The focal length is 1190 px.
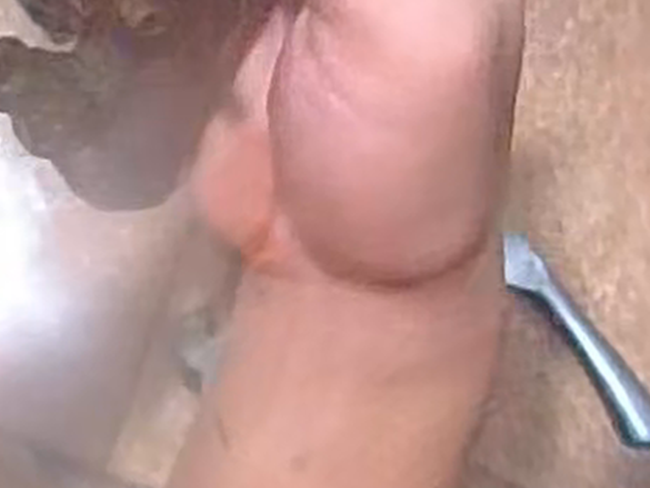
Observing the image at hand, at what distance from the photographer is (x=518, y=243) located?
2.187 feet

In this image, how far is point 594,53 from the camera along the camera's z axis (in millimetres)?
686

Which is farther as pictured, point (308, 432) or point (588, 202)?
point (588, 202)

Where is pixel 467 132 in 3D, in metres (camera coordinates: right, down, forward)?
(0.023, -0.018, 0.198)

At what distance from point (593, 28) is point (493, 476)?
25.4cm

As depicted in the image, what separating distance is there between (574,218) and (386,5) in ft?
1.676

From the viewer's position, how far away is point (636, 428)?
2.153 ft

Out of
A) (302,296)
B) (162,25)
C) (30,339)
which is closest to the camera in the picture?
(162,25)

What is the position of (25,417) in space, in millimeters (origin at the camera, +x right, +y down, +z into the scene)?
(-162, 95, 634)

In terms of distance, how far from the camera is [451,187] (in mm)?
204

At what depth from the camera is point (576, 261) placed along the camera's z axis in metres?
0.677

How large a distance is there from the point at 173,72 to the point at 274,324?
0.059m

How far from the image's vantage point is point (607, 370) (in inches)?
25.84

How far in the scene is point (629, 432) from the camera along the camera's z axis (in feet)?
2.163

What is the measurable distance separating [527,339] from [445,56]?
488mm

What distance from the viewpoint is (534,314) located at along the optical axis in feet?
2.157

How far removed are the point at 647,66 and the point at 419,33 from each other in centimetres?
53.8

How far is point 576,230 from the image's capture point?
0.677 metres

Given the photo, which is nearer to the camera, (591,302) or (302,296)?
(302,296)

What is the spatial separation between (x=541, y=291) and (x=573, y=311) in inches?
0.86

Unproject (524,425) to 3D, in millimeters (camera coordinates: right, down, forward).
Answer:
(106, 97, 659)

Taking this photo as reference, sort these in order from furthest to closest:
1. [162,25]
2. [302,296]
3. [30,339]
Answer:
[30,339] > [302,296] > [162,25]
